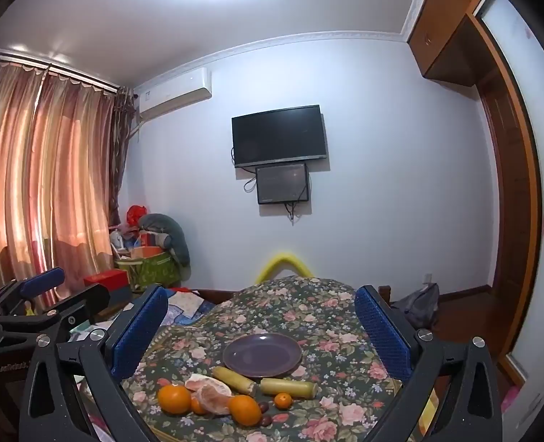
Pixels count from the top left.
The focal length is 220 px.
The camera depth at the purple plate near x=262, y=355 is 1.6 ft.
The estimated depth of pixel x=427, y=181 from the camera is 4.9 ft.
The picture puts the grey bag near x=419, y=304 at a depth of 4.1 ft.
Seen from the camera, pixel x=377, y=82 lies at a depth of 4.9 ft.
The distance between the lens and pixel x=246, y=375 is 1.3 ft.
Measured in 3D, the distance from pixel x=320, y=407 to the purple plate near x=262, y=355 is 0.7 ft.
